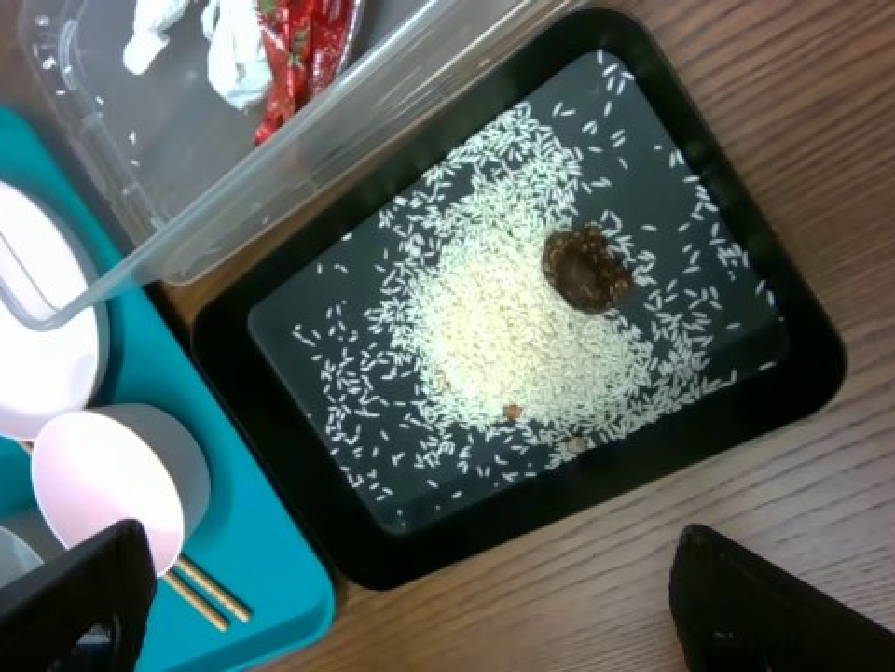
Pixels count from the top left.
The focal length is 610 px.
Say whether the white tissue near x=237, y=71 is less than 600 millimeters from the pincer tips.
Yes
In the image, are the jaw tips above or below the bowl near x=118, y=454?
Below
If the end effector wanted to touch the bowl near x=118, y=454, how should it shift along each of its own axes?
Left: 202 millimeters / down: 177 millimeters / forward: 270 millimeters
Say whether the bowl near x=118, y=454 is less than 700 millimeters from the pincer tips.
Yes
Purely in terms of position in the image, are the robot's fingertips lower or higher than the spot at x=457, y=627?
Higher
